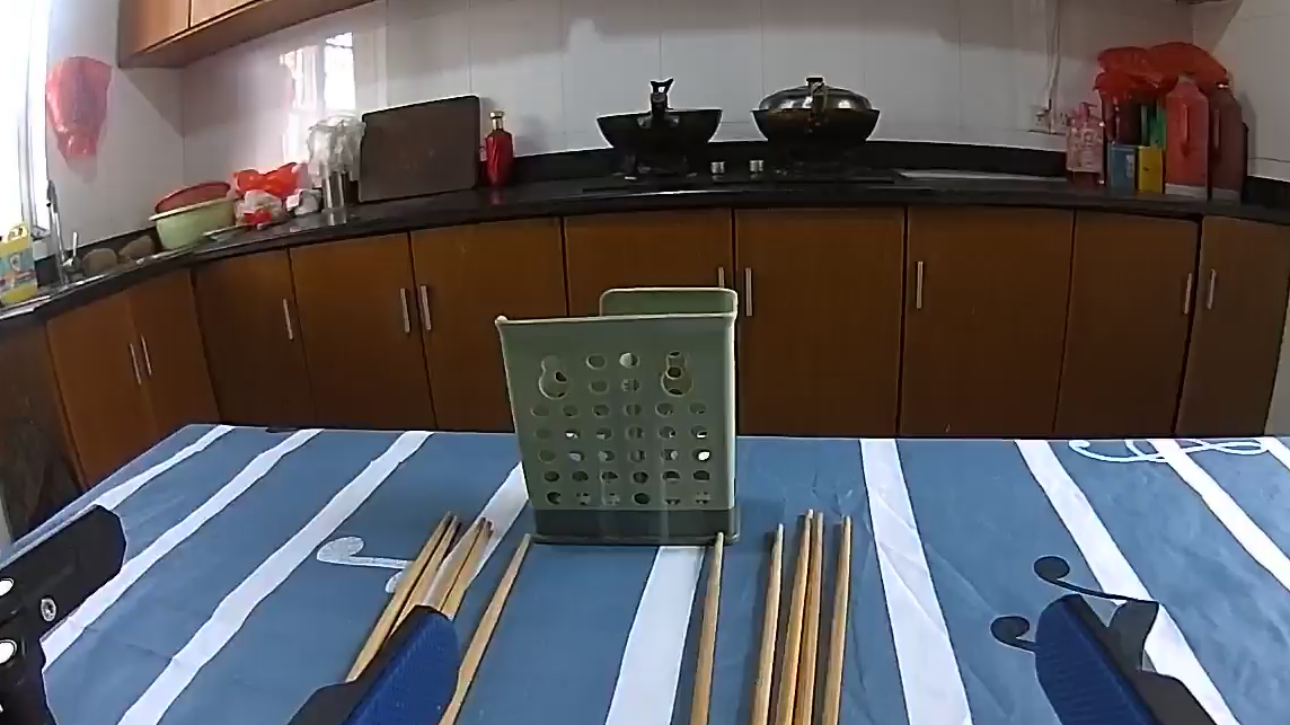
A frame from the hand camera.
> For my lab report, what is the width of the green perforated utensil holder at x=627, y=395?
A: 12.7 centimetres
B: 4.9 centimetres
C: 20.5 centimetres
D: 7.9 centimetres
A
